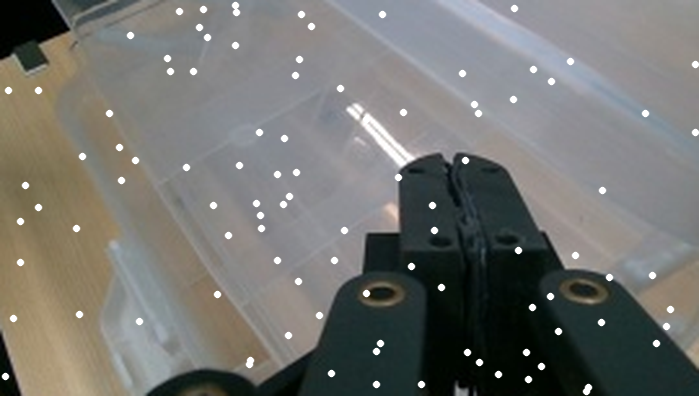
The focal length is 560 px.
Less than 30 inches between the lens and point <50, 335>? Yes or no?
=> yes
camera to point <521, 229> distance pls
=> 3.3 inches
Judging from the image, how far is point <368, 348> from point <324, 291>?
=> 10.7 inches
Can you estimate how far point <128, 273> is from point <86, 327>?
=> 5.2 inches
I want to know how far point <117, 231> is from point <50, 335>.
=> 2.9 inches
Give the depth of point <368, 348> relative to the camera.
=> 2.5 inches
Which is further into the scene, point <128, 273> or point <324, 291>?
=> point <324, 291>
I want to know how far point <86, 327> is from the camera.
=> 13.8 inches
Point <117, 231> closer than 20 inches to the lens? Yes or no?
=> yes
